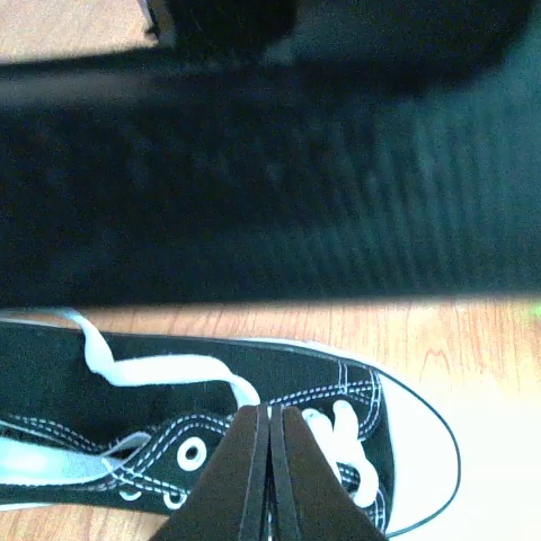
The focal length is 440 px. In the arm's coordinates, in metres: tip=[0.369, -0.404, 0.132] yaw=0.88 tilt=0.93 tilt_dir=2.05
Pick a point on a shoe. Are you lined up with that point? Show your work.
Shoe: pixel (28, 416)
Where the gripper would land if it went straight down: (188, 439)
Offset right in the picture: about -0.048 m
Offset up in the picture: about 0.007 m
Picture right, in the arm's axes = (cos(yaw), sin(yaw)) = (cos(0.88), sin(0.88)) = (0.637, 0.771)
Picture up, in the arm's axes = (-sin(yaw), cos(yaw)) = (-0.771, 0.637)
Move = offset right * picture right + offset up * picture up = -0.048 * (0.637, 0.771) + 0.007 * (-0.771, 0.637) = (-0.036, -0.033) m
New position = tip + move = (0.369, -0.404) + (-0.036, -0.033) = (0.333, -0.437) m
Length of the move = sqrt((-0.036)^2 + (-0.033)^2) = 0.049 m
Lined up (within 0.02 m)? 0.049 >= 0.02, so no
